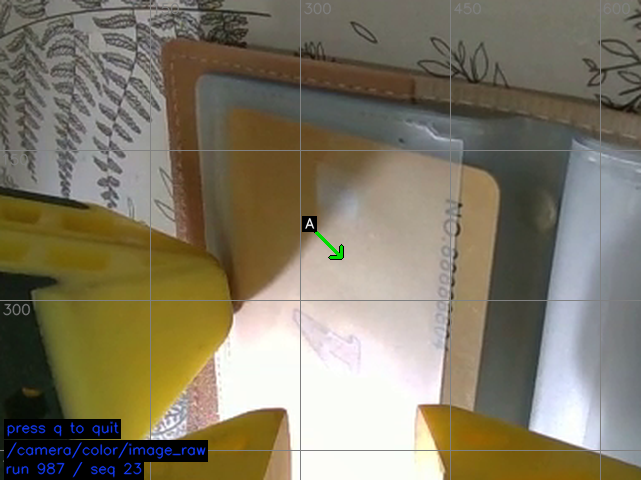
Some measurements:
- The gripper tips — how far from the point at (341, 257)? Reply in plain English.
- That's about 0.030 meters.
